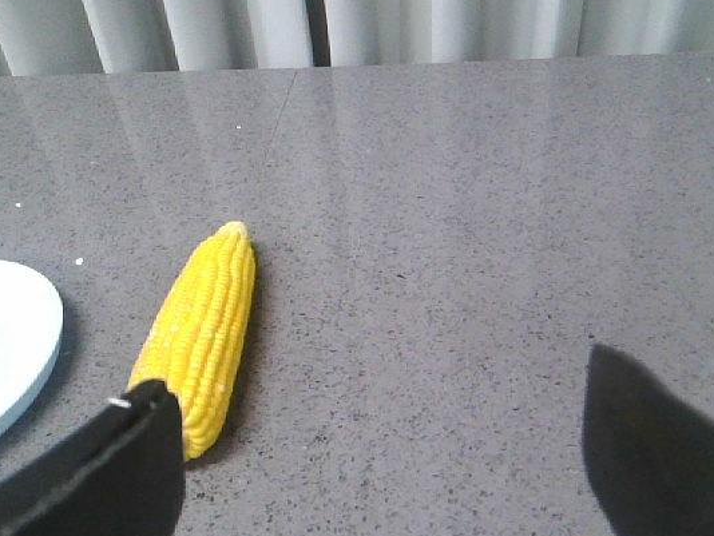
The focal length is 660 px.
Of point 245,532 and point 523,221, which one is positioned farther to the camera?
point 523,221

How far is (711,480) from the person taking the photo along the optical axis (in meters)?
0.08

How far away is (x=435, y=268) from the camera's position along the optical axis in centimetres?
44.8

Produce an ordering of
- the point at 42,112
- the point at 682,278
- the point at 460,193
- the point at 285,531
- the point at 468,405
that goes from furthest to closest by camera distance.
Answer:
the point at 42,112, the point at 460,193, the point at 682,278, the point at 468,405, the point at 285,531

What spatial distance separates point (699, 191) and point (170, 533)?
492mm

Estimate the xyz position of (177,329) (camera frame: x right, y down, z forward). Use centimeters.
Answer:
(-9.4, 3.2, 35.1)

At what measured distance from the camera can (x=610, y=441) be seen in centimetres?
10.6

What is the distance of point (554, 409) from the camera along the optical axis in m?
0.35

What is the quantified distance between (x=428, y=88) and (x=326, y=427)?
1.389 ft

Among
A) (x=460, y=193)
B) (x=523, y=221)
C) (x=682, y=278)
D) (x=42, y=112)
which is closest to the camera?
(x=682, y=278)

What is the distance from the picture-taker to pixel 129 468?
9.6cm

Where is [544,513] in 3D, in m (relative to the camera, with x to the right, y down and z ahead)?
(0.086, 0.113, 0.307)

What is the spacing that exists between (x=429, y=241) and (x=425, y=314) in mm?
76

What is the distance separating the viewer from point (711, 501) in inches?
3.05

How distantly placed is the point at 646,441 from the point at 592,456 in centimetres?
2.2

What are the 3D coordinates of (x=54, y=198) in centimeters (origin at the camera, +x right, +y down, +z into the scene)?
(-24.8, -5.7, 54.9)

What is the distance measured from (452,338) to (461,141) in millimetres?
245

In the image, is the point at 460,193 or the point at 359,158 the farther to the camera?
the point at 359,158

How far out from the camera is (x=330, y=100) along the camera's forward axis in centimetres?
66.1

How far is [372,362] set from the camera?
38.6cm

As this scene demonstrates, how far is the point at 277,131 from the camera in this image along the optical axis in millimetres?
617

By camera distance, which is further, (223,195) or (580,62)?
(580,62)

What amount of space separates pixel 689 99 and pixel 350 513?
1.676ft
